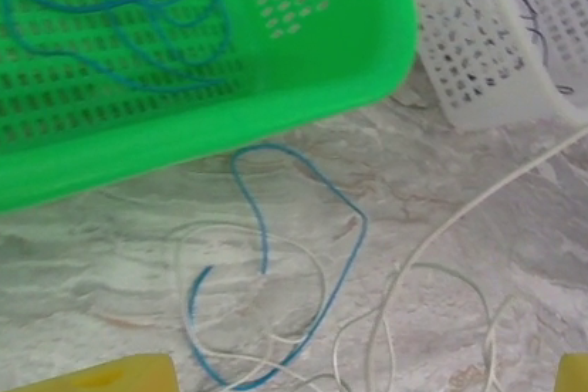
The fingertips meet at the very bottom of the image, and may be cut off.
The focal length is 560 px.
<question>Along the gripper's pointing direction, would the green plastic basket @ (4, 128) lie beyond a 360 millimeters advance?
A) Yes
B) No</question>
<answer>B</answer>
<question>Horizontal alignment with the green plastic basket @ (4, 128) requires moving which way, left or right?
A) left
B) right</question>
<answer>A</answer>
